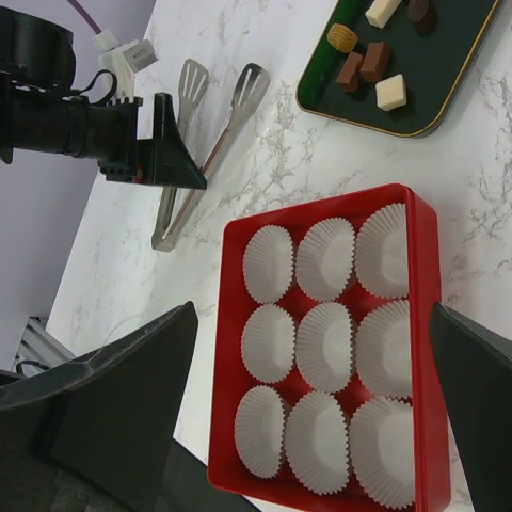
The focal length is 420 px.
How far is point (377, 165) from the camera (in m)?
0.41
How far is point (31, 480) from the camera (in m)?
0.07
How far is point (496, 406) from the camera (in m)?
0.10
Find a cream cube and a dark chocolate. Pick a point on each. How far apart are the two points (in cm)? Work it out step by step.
Cream cube: pixel (389, 90), depth ≈ 39.6 cm
Dark chocolate: pixel (378, 56), depth ≈ 41.7 cm
Difference across the image ≈ 4.4 cm
Depth difference = 41.7 - 39.6 = 2.1 cm
Straight-line distance = sqrt(difference across the image^2 + depth difference^2) = sqrt(4.4^2 + 2.1^2) = 4.9 cm
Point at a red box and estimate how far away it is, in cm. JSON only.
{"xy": [234, 381], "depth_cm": 40.7}
